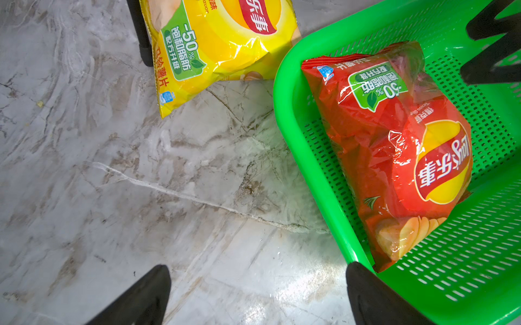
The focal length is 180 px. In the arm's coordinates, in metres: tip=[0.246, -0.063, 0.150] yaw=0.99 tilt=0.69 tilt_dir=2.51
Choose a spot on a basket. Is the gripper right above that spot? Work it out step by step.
Basket: at (285, 112)
Going straight down, the gripper lands at: (253, 236)
Error right in the picture ≈ 0.027 m
Error up in the picture ≈ 0.107 m
Picture right, in the arm's axes = (cos(yaw), sin(yaw)) = (cos(0.99), sin(0.99)) = (0.549, 0.836)
Picture up, in the arm's axes = (-sin(yaw), cos(yaw)) = (-0.836, 0.549)
Move = error right × picture right + error up × picture up = 0.027 × (0.549, 0.836) + 0.107 × (-0.836, 0.549) = (-0.075, 0.081) m
Target = tip + move = (0.246, -0.063) + (-0.075, 0.081) = (0.171, 0.018) m
Length of the move = √((-0.075)² + 0.081²) = 0.110 m
Lined up (within 0.02 m)? 0.110 ≥ 0.02, so no
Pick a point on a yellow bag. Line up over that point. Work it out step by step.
Yellow bag: at (219, 42)
Going straight down, the gripper lands at: (253, 236)
Error right in the picture ≈ -0.036 m
Error up in the picture ≈ 0.187 m
Picture right, in the arm's axes = (cos(yaw), sin(yaw)) = (cos(0.99), sin(0.99)) = (0.549, 0.836)
Picture up, in the arm's axes = (-sin(yaw), cos(yaw)) = (-0.836, 0.549)
Move = error right × picture right + error up × picture up = -0.036 × (0.549, 0.836) + 0.187 × (-0.836, 0.549) = (-0.176, 0.073) m
Target = tip + move = (0.246, -0.063) + (-0.176, 0.073) = (0.070, 0.010) m
Length of the move = √((-0.176)² + 0.073²) = 0.191 m
Lined up already (within 0.02 m)? 0.191 ≥ 0.02, so no
